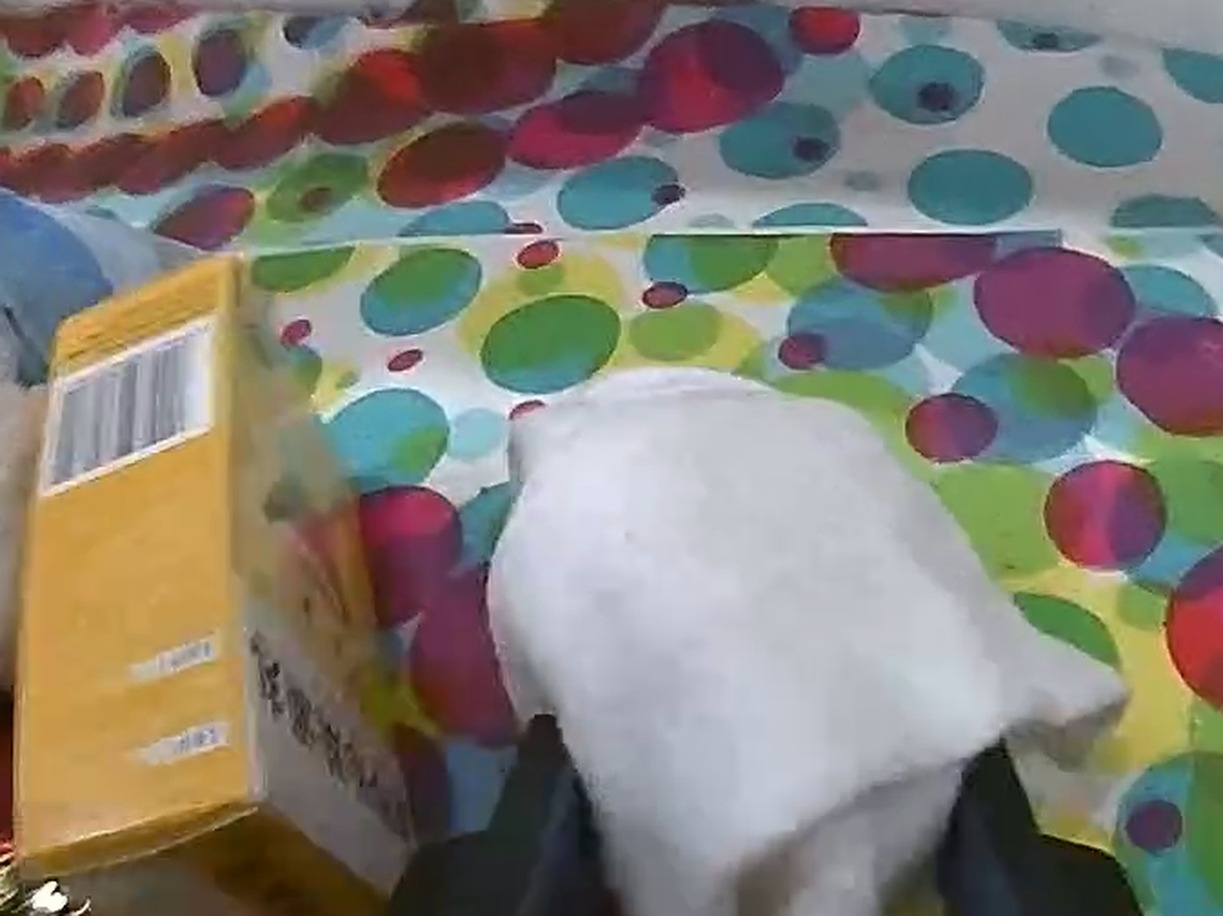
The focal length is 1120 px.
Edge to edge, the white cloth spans two inches.
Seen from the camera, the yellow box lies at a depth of four inches.
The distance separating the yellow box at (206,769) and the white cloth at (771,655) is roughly two inches.
